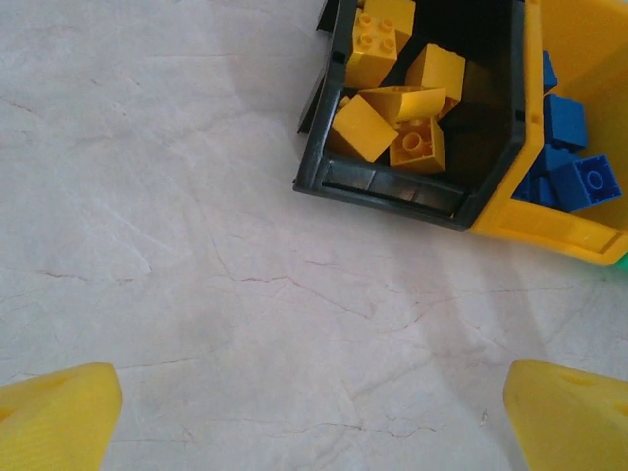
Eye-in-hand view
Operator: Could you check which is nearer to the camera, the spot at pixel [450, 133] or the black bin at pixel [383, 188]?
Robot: black bin at pixel [383, 188]
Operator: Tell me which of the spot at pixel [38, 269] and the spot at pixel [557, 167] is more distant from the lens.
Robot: spot at pixel [557, 167]
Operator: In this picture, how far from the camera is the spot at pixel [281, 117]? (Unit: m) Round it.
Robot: 0.27
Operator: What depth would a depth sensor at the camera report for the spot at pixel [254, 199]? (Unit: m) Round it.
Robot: 0.25
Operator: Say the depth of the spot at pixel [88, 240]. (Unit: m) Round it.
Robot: 0.22
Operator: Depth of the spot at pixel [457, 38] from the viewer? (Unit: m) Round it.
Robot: 0.29
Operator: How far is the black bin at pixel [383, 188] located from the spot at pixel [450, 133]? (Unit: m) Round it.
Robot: 0.08
